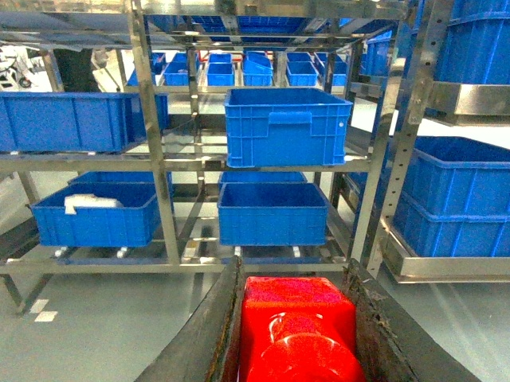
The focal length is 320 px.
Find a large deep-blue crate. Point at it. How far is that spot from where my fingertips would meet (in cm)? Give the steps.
Where the fingertips would meet: at (287, 271), depth ≈ 10.1 cm
Large deep-blue crate: at (276, 126), depth ≈ 80.3 cm
Ahead = object depth − fingertip depth = 80.3 − 10.1 = 70.2 cm
Right of the fingertips ≈ 3.5 cm
Down from the fingertips ≈ -20.3 cm
Total distance = √(ahead² + right² + down²) = √(70.2² + 3.5² + (-20.3)²) = 73.2 cm
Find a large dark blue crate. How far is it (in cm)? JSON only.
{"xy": [433, 235], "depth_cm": 102.4}
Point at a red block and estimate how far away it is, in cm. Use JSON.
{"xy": [298, 321], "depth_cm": 8.0}
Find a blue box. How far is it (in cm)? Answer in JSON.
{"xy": [128, 226], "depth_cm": 120.4}
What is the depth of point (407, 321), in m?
0.070
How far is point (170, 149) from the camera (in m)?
1.075
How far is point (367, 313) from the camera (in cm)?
7.4
